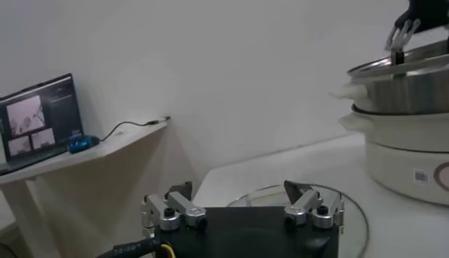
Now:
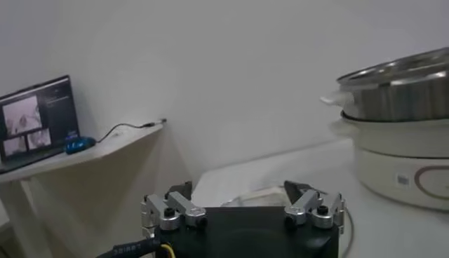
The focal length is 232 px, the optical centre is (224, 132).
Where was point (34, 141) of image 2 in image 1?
[38, 140]
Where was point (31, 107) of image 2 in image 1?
[34, 107]
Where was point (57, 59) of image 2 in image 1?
[59, 57]
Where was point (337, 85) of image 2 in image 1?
[347, 77]
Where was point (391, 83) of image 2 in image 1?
[407, 73]
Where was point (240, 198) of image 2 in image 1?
[248, 197]
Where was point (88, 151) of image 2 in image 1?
[92, 150]
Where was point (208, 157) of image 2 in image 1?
[213, 154]
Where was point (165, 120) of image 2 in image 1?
[169, 117]
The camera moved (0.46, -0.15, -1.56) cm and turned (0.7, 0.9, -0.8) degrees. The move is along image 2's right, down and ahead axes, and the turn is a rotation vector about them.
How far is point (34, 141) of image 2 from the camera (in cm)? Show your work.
Same point in image 1: (38, 140)
Lens distortion: small
Without the rotation = (38, 140) rotated by (-0.7, -0.9, 0.8) degrees = (32, 140)
Disparity in x = 32 - 34 = -2 px, too small to triangulate
Depth by eye ≈ 82.2 cm
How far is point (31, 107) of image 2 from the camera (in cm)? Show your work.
Same point in image 1: (34, 107)
Lens distortion: small
Without the rotation = (34, 107) rotated by (-0.7, -0.9, 0.8) degrees = (28, 107)
Disparity in x = 28 - 31 = -3 px, too small to triangulate
Depth by eye ≈ 83.3 cm
